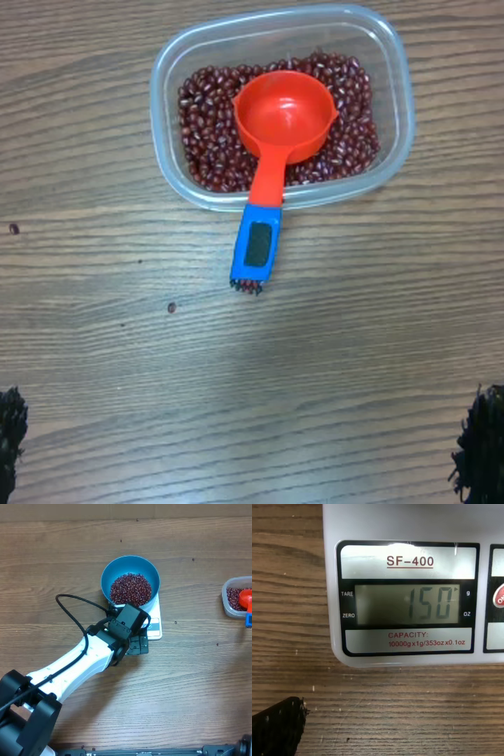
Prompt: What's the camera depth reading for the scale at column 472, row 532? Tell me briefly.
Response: I'd say 103 millimeters.

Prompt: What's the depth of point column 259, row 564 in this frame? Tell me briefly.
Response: The camera is 134 millimeters from point column 259, row 564.

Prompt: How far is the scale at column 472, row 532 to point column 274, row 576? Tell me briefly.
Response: The distance is about 106 millimeters.

